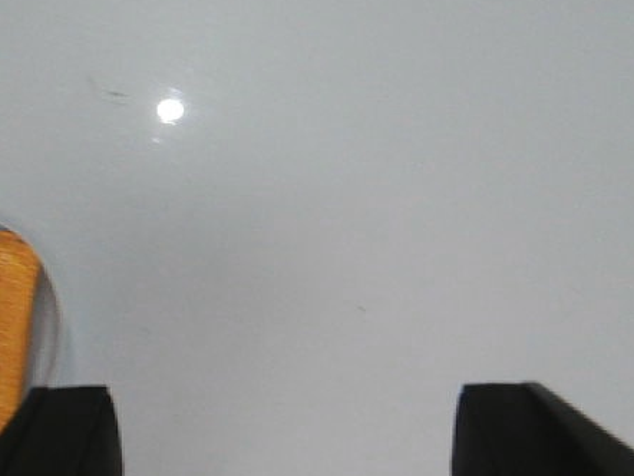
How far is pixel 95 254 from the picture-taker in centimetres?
45.4

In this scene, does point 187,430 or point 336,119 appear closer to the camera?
point 187,430

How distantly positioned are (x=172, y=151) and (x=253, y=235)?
0.271ft

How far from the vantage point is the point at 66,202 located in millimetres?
463

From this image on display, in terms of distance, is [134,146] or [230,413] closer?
[230,413]

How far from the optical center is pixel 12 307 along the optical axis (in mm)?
405

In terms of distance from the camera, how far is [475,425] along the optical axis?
0.104 m

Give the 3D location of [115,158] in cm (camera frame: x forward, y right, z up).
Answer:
(47.7, -13.8, 5.5)

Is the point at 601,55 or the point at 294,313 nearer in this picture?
the point at 294,313

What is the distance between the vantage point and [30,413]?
0.099 meters

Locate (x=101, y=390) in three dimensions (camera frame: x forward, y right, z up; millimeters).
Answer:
(106, -33, -23)

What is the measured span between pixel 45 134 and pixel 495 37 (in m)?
0.336

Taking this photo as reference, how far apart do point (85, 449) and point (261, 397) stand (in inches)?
13.85

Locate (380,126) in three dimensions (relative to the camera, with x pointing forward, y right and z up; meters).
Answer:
(0.509, 0.045, 0.079)

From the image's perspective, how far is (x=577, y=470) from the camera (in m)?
0.089

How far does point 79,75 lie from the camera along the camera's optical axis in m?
0.494

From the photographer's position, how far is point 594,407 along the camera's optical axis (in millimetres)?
462

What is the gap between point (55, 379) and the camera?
0.422m

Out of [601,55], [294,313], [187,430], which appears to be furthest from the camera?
[601,55]

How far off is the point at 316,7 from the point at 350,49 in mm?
43

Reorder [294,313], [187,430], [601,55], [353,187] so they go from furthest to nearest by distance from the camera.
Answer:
[601,55], [353,187], [294,313], [187,430]

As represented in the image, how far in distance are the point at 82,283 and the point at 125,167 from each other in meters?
0.085

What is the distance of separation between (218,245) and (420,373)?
15.5cm
